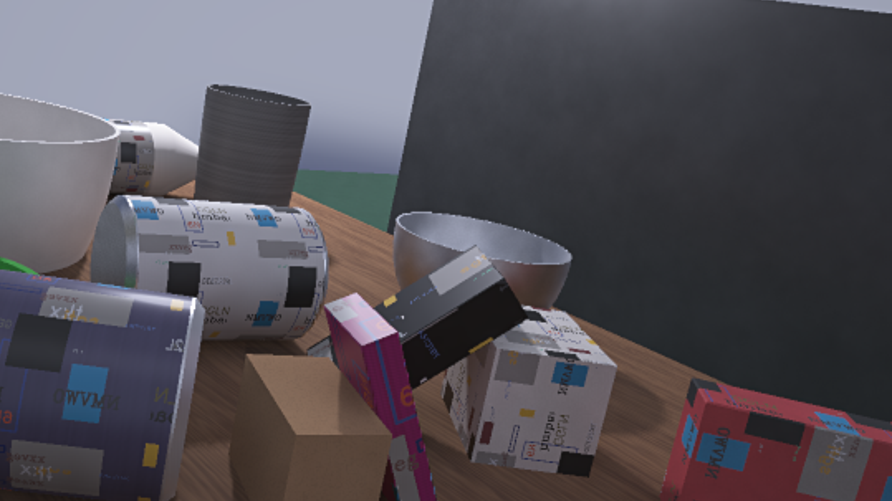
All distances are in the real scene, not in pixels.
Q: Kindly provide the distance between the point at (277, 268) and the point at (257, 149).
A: 10.5 inches.
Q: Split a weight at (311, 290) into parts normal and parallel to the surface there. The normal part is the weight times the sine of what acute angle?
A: 4 degrees.
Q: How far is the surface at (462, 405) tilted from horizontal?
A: 90 degrees.
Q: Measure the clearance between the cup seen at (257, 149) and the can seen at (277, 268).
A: 7.5 inches.
